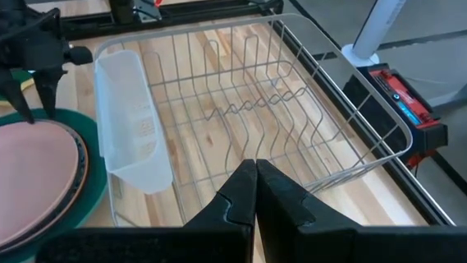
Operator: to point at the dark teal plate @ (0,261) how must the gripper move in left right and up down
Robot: Just 0.295 m to the left and 0.211 m down.
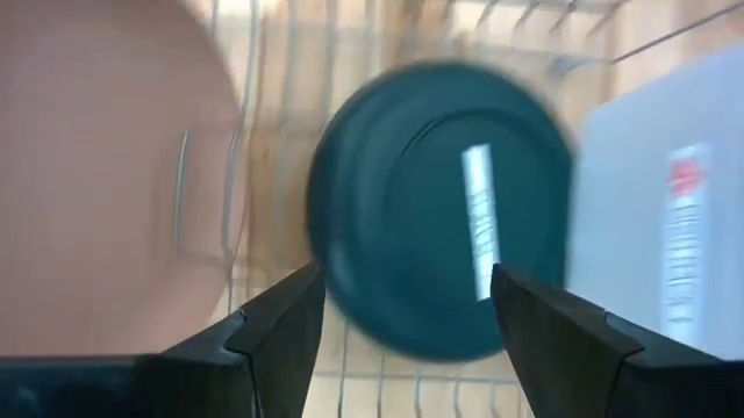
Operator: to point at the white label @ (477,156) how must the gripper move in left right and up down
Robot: Just 0.049 m to the right and 0.011 m up.
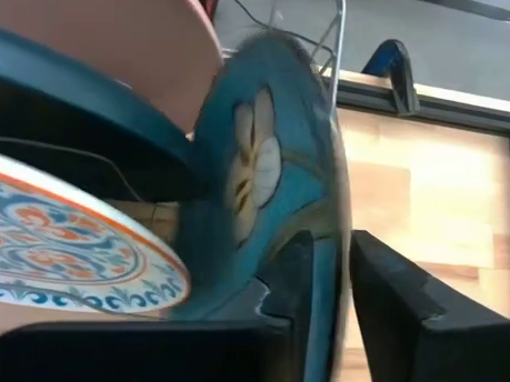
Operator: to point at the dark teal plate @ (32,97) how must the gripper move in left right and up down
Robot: Just 0.104 m to the left and 0.041 m up.
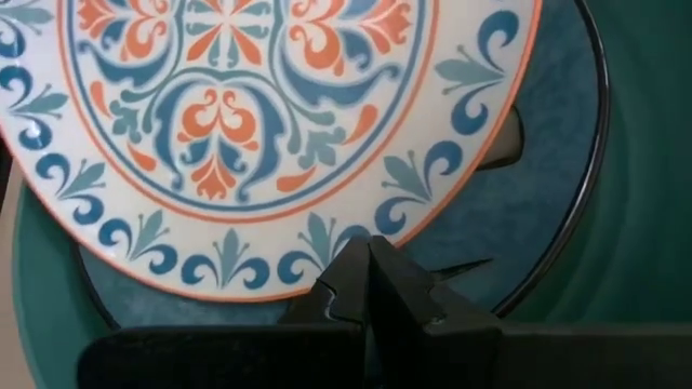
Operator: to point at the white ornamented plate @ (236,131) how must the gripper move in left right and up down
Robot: Just 0.053 m to the left and 0.029 m up.
